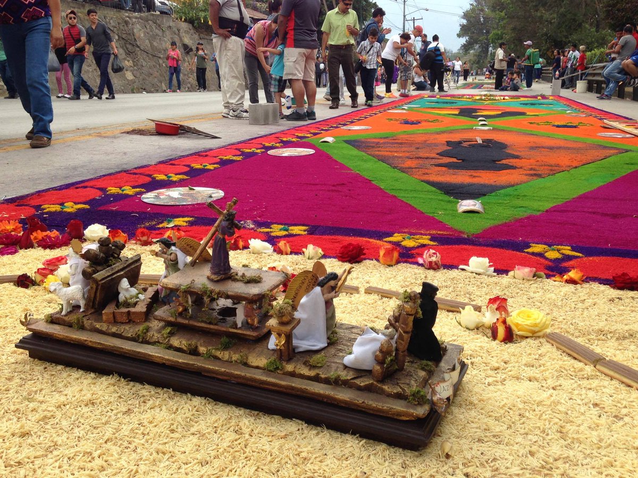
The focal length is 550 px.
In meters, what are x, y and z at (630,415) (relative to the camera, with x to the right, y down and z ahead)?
(0.86, 0.49, 1.51)

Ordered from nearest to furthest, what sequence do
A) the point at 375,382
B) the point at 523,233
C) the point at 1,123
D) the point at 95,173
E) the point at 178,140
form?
the point at 375,382 < the point at 523,233 < the point at 95,173 < the point at 178,140 < the point at 1,123

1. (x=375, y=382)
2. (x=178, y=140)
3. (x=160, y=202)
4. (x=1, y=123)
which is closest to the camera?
(x=375, y=382)

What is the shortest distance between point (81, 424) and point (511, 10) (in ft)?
143

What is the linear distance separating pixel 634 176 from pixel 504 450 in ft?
13.2

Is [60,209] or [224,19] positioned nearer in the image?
[60,209]

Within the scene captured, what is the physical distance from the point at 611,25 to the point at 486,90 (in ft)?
20.2

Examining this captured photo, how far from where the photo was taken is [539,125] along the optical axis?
8445mm

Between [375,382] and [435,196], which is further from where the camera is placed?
[435,196]

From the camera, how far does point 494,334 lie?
6.38 ft

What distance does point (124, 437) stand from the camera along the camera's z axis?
4.76 feet

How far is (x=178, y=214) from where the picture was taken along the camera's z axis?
351 cm

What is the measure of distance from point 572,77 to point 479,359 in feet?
74.8

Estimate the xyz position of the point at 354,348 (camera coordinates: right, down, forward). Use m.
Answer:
(0.10, 0.29, 1.48)

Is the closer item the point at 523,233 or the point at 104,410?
the point at 104,410

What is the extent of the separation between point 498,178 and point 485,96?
1168 cm

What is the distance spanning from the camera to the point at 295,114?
859cm

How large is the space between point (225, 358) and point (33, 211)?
250 centimetres

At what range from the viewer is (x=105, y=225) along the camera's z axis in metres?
3.24

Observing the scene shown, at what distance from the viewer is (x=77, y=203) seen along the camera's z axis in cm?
368

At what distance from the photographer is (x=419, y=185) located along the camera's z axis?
4.40m

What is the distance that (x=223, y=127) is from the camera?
7812mm

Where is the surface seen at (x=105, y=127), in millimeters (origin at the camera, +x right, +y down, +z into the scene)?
(-3008, -1573, 7730)
